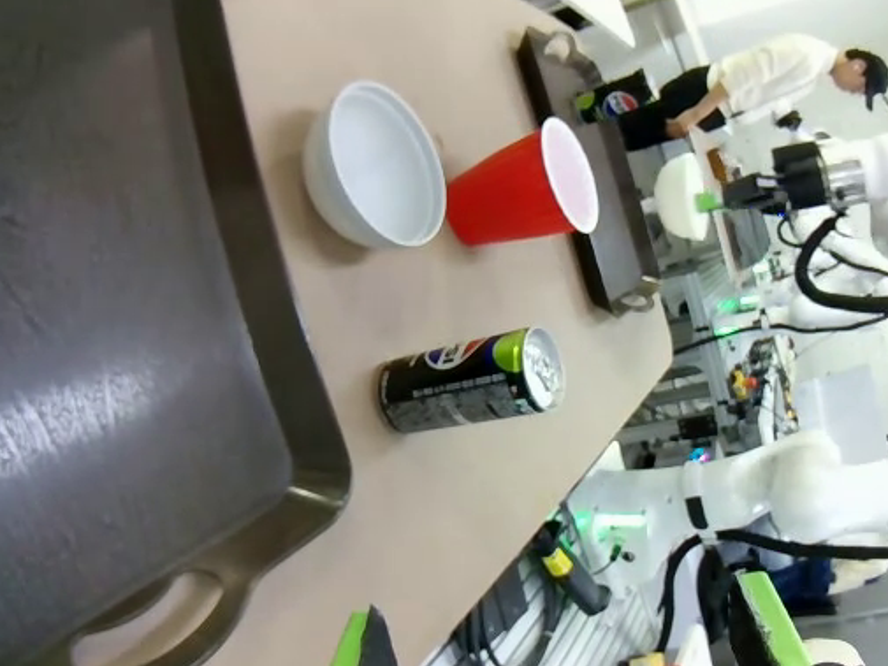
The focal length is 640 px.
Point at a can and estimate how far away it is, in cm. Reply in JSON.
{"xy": [509, 375], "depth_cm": 37.4}
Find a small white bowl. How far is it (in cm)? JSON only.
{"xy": [371, 164], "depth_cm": 44.0}
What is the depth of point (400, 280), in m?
0.486
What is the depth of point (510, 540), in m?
0.567
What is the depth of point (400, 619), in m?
0.411
